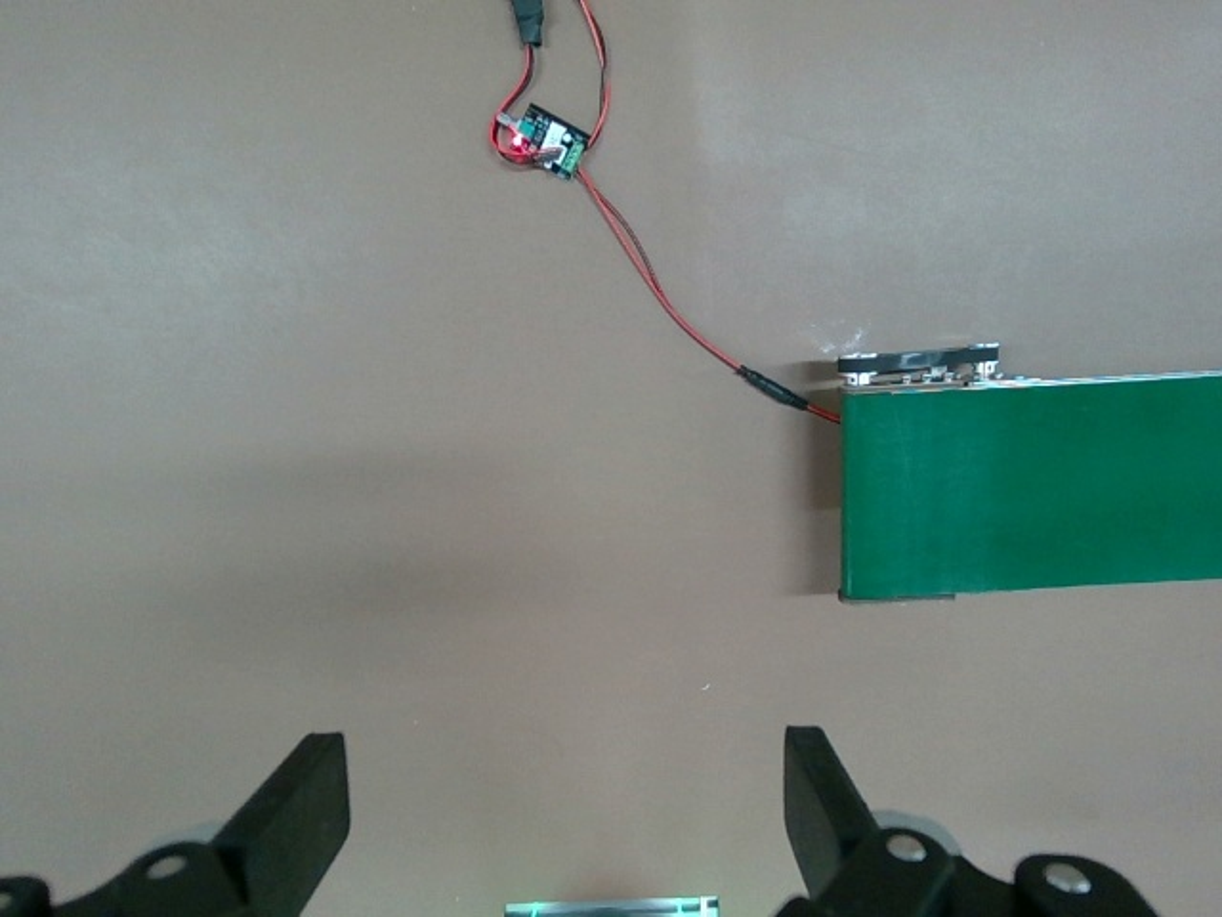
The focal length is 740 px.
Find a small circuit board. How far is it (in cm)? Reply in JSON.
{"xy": [554, 138], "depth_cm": 52.6}
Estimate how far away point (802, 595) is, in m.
0.607
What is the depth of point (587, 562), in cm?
60.3
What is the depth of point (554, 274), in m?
0.556
